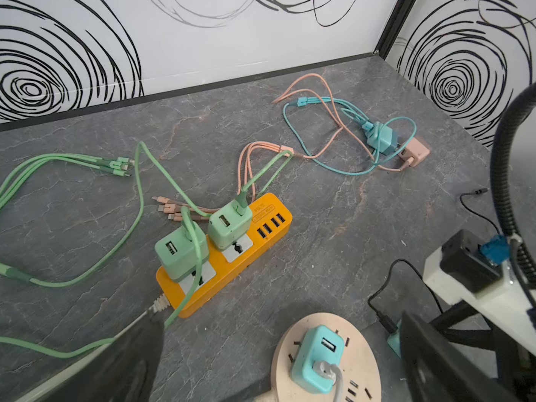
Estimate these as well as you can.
For an arm entering from the left edge of the camera's view, which of the teal charger block located at (322, 346) or the plug located at (173, 247) is first in line?
the plug
If someone at the camera is told to take the leftmost of the two, which do they pick, the teal charger block located at (322, 346) or the plug located at (173, 247)?
the plug
